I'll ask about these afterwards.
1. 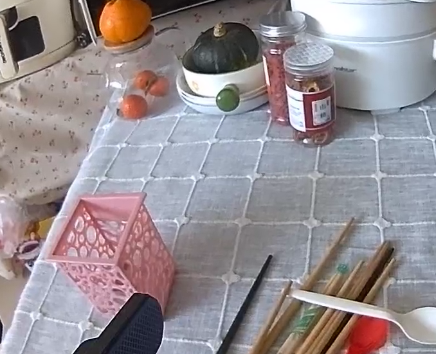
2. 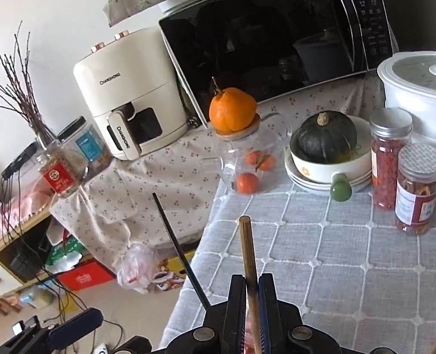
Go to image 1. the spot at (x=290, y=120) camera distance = 487 mm.
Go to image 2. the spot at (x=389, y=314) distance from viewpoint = 224 mm.
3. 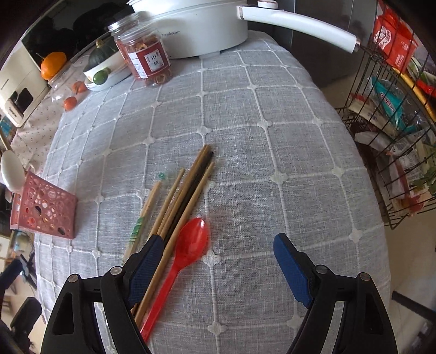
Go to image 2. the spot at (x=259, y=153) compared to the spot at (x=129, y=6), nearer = The spot at (x=129, y=6).
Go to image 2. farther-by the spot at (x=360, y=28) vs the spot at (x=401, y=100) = 147 mm.
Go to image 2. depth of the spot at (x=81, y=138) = 624 mm.
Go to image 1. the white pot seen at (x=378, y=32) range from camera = 414 mm.
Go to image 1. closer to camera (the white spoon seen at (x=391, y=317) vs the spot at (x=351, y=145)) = The white spoon seen at (x=391, y=317).
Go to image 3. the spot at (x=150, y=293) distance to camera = 132 mm.
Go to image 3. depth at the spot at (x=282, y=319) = 110 mm.
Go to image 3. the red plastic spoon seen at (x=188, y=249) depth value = 143 mm.
